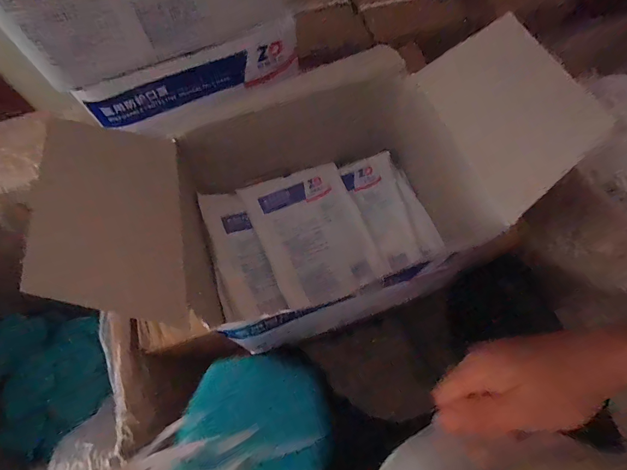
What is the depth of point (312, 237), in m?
0.41
